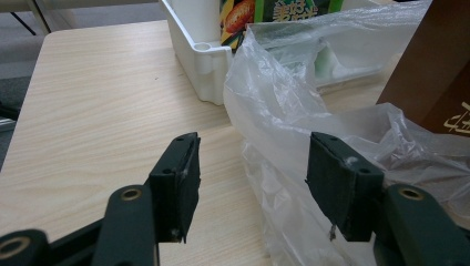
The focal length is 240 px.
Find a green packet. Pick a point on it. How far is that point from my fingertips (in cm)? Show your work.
Where the fingertips would meet: at (255, 149), depth ≈ 11.4 cm
Green packet: at (290, 13), depth ≈ 31.3 cm
Ahead = object depth - fingertip depth = 31.3 - 11.4 = 19.9 cm
Right of the fingertips ≈ 6.4 cm
Down from the fingertips ≈ -16.4 cm
Distance = √(ahead² + right² + down²) = √(19.9² + 6.4² + (-16.4)²) = 26.6 cm
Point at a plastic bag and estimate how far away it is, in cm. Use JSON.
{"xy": [275, 104], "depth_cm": 15.9}
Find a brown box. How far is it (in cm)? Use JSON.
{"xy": [426, 90], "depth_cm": 11.9}
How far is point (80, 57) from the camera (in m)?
0.358
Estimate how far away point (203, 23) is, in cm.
38.6
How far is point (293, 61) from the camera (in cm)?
19.8
